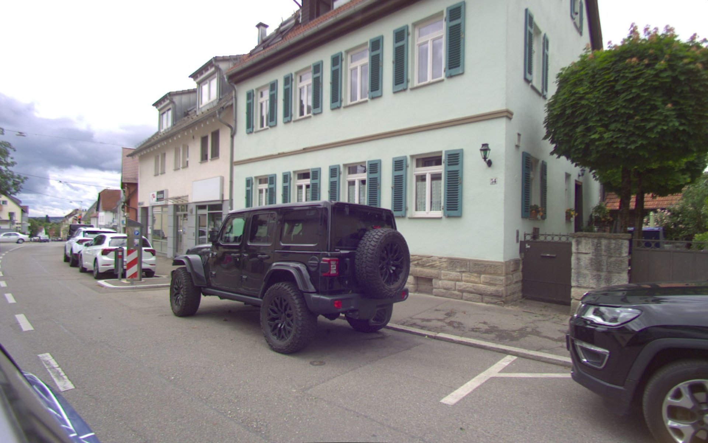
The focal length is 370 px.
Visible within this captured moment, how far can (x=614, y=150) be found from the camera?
6.59m

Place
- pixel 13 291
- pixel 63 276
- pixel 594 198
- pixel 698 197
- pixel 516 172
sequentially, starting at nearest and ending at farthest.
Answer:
pixel 516 172, pixel 13 291, pixel 63 276, pixel 594 198, pixel 698 197

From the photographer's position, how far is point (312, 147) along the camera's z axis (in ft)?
35.6

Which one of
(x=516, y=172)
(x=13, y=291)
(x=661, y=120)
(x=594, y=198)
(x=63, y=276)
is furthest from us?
(x=594, y=198)

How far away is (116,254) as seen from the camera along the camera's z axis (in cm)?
1043

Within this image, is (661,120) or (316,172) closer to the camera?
(661,120)

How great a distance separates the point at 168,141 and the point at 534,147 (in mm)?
17026

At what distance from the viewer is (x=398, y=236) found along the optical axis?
469cm

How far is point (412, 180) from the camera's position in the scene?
8670mm

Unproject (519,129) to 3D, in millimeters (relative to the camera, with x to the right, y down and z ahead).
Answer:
(3620, -1872, 7778)

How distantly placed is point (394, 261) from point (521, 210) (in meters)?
4.52

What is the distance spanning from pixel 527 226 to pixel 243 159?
9.73 meters

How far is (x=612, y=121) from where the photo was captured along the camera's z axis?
21.4 feet

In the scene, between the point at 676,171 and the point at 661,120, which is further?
the point at 676,171

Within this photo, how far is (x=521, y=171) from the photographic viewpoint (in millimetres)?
7856

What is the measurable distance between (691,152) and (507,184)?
9.85ft

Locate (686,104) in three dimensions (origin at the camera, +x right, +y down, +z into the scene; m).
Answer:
(5.48, -1.83, 5.98)

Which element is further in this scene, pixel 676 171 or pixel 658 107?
pixel 676 171

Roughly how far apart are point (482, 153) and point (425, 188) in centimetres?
154

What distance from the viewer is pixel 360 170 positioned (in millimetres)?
11579

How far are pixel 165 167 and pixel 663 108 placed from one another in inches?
817

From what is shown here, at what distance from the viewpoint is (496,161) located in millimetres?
7269

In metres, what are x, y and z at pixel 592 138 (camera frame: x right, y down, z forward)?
(4.41, -1.44, 6.67)
